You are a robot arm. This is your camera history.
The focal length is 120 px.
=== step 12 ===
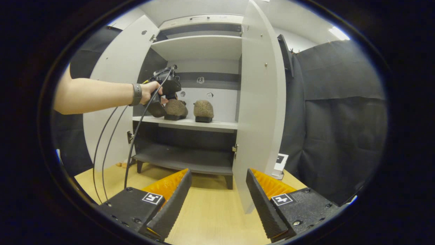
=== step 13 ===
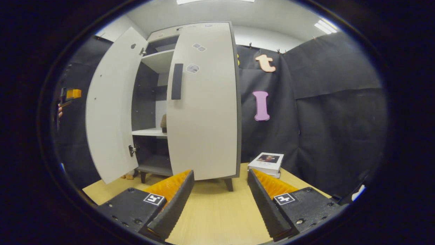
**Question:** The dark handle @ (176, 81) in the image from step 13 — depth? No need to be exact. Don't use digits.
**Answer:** Fourteen inches.

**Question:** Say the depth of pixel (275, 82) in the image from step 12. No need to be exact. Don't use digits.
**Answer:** Five inches.

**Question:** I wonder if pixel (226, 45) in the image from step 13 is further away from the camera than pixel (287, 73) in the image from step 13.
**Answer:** Nope.

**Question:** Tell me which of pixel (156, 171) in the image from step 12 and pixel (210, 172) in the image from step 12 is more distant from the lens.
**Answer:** Pixel (156, 171) in the image from step 12.

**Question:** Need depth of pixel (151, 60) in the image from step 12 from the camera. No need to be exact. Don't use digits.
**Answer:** Eighteen inches.

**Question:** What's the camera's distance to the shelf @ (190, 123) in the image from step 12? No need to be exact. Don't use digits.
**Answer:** Fifteen inches.

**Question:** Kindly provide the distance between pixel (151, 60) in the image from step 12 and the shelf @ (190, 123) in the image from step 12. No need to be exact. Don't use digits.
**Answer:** Nineteen inches.

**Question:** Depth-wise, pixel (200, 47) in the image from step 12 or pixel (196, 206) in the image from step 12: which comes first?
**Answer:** Pixel (196, 206) in the image from step 12.

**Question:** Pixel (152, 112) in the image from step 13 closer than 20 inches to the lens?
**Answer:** Nope.

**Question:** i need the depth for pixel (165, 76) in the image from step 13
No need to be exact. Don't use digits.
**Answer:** Twenty-six inches.

